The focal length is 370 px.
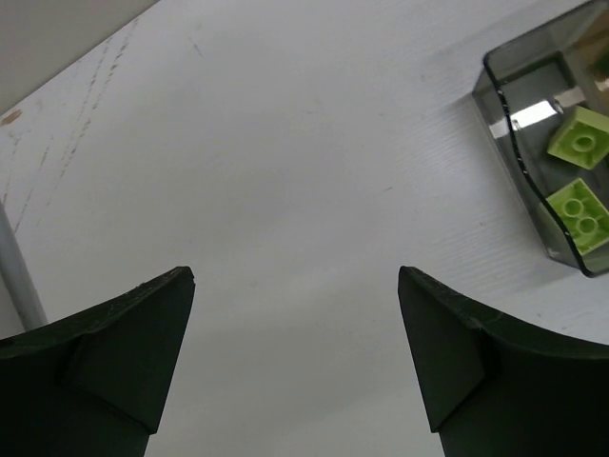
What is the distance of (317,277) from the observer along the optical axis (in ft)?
1.110

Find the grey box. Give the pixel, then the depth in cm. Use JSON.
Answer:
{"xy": [539, 162], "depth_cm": 29.1}

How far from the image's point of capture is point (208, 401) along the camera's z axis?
36.8cm

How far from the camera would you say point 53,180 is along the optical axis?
409mm

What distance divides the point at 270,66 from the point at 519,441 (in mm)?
345

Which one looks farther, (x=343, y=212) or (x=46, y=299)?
(x=46, y=299)

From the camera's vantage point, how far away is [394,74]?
0.318 metres

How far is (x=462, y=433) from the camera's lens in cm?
8.8

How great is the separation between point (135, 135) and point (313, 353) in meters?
0.282

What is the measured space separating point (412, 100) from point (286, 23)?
137mm

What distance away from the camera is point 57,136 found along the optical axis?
1.330 feet

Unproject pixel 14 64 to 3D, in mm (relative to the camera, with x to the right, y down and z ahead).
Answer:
(-297, -172, 375)

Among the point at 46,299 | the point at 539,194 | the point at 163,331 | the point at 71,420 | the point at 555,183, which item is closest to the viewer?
the point at 71,420

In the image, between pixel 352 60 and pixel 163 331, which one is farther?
pixel 352 60

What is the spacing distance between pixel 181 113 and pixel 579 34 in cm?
33.6

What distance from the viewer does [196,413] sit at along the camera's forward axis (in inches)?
14.64

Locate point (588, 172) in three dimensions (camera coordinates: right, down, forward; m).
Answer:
(0.216, -0.047, 0.283)

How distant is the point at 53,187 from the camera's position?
0.409 m
